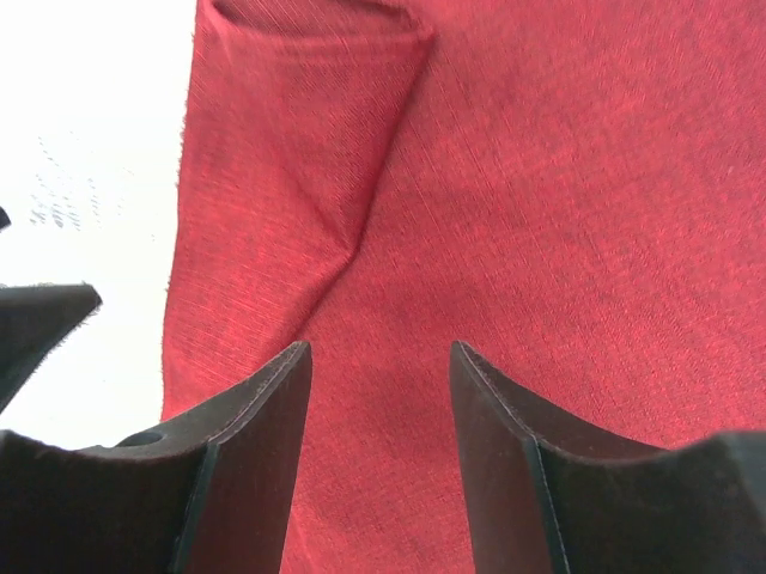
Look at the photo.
Q: How much approach distance remains between the fingertips and the red cloth at (520, 178)? I need it in inches. Roughly is fine.
A: approximately 3 inches
Q: Is the red cloth at (520, 178) to the gripper's left or to its right?
A: right
